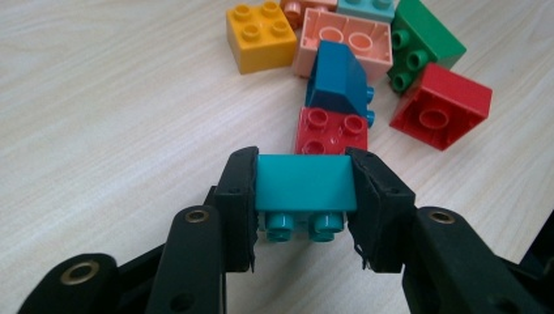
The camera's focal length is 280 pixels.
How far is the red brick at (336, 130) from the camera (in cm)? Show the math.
Actual span ~ 3.2 cm
Edge pixels: (297, 130), (367, 130)
Apparent span = 367 - 297 = 70 px
Depth = focal length * actual span / apparent span = 280 * 3.2 / 70 = 12.8 cm
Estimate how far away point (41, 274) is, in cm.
10.9
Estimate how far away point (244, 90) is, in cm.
15.7
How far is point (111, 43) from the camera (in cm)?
16.3
